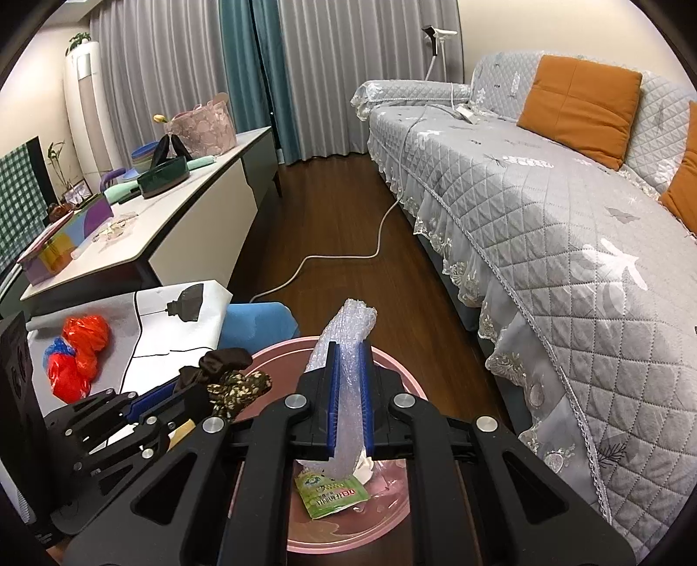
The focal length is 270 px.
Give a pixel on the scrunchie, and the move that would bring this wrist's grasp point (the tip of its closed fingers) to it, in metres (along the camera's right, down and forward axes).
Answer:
(231,375), offset (-0.084, 0.027, 0.041)

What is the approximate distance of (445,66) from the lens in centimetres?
140.4

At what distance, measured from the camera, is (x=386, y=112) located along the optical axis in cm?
107.1

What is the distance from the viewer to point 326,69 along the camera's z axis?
1481mm

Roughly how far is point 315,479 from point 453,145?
70.3 centimetres

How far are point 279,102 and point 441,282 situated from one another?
1760mm

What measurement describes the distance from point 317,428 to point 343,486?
1.276 feet

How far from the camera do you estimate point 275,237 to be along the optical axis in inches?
42.12

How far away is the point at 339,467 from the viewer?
11.2 cm

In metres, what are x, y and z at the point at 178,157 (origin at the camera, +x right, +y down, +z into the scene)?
(-0.449, -0.340, 0.544)

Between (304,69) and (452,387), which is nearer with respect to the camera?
(452,387)

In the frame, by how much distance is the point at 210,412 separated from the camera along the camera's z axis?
0.498ft

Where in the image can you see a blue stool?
(257, 322)

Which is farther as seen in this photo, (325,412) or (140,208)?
(140,208)

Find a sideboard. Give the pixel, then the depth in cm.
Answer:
[174,227], 37.8 cm

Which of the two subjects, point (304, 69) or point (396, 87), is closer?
point (396, 87)

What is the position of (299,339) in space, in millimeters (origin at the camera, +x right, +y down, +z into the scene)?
(-61, 67, 325)

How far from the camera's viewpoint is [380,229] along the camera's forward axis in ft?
3.394

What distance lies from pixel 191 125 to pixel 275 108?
130.9cm

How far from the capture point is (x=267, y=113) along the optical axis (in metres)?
1.678

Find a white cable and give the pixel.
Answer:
(340, 257)

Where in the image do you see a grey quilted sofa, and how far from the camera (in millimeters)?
(544, 218), 260 millimeters
